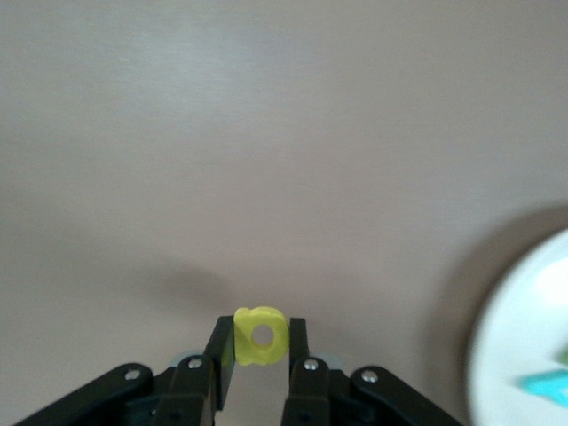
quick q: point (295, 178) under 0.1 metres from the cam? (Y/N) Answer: N.
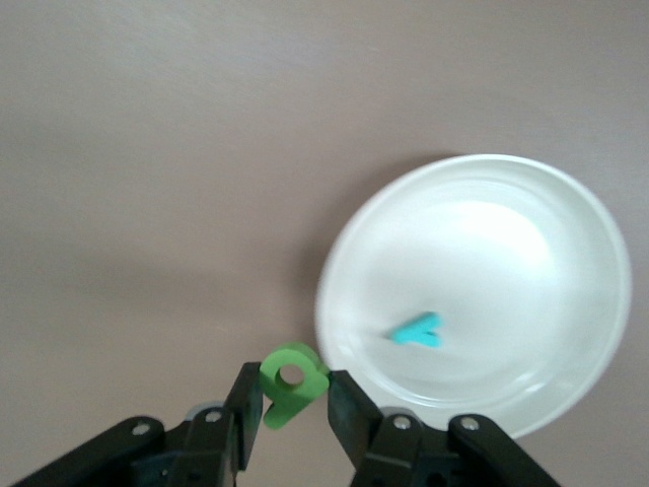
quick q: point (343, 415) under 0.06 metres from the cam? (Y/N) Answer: N.
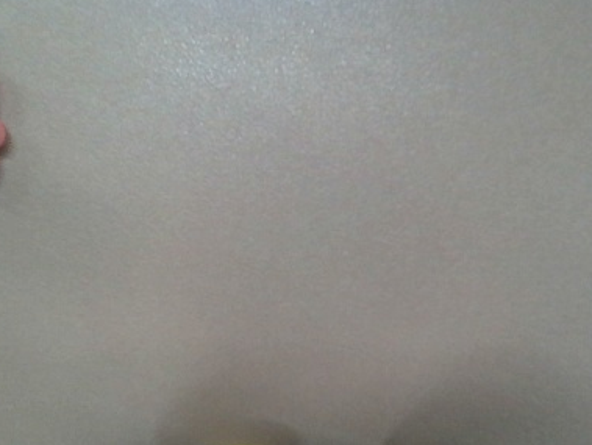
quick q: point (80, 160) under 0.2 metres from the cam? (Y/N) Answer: Y.
